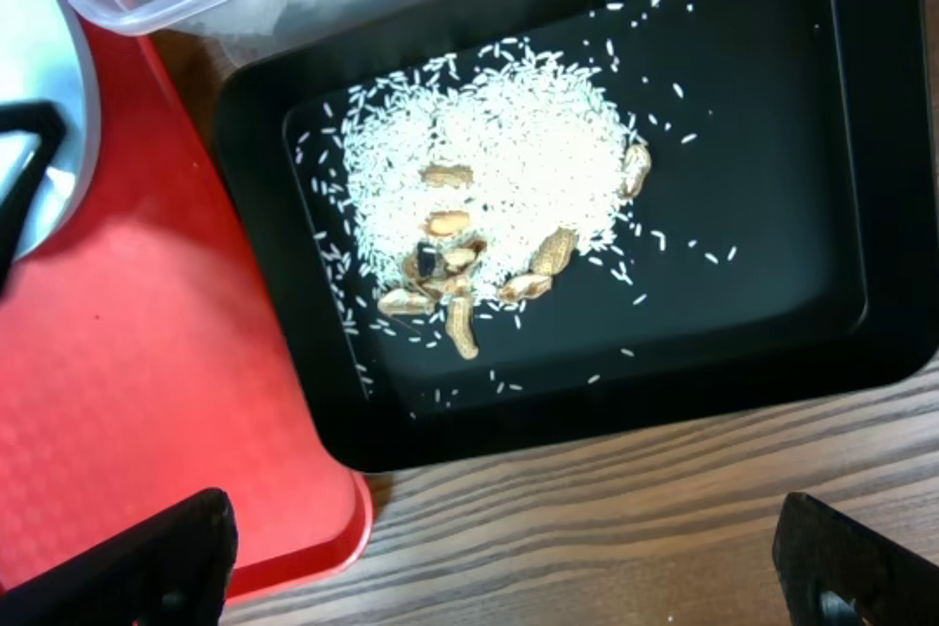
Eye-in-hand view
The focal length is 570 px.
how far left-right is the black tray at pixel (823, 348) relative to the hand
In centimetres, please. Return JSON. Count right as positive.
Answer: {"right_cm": 14.6}
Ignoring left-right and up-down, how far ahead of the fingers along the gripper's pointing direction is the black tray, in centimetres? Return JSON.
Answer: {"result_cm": 15.8}
